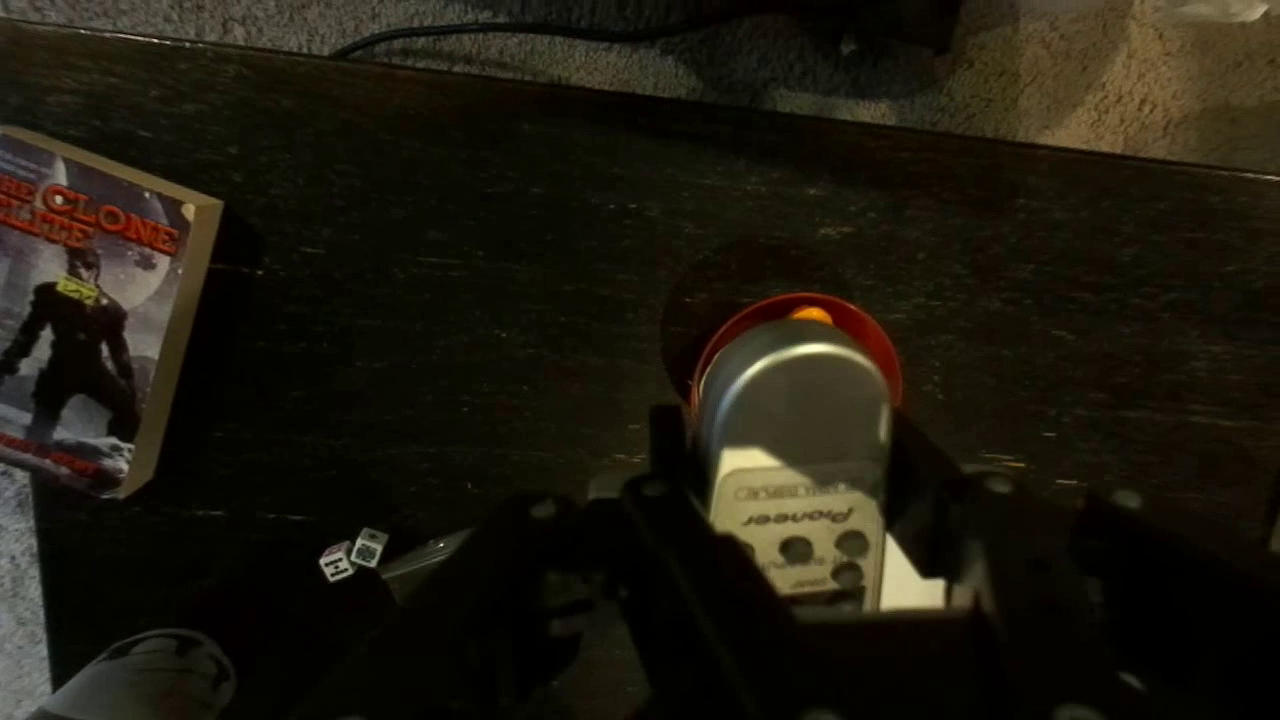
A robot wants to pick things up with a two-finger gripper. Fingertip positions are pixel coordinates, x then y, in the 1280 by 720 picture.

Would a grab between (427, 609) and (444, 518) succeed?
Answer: No

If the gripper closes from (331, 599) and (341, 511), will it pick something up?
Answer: Yes

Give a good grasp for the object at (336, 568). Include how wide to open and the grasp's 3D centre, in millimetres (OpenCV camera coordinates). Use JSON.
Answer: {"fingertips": [[363, 585], [377, 517]], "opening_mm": 48, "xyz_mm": [-171, 116, 458]}

